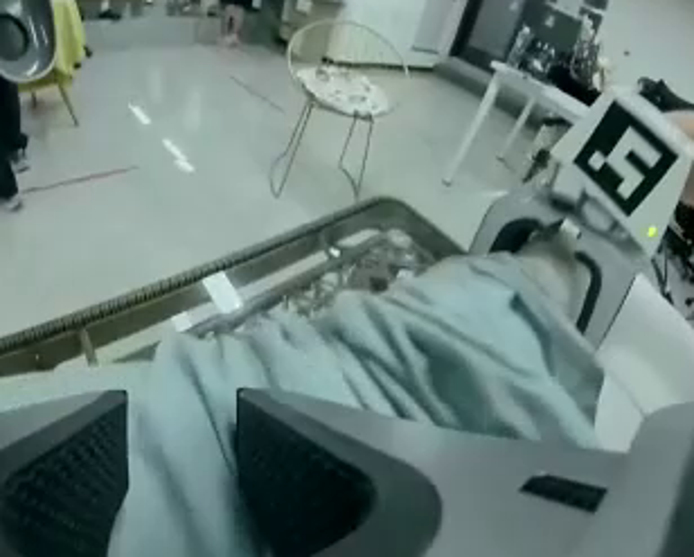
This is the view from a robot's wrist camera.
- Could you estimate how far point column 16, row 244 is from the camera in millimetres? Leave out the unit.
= 793
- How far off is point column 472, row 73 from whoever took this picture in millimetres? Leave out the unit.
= 4798
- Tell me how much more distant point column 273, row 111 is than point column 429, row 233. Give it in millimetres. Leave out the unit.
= 1637
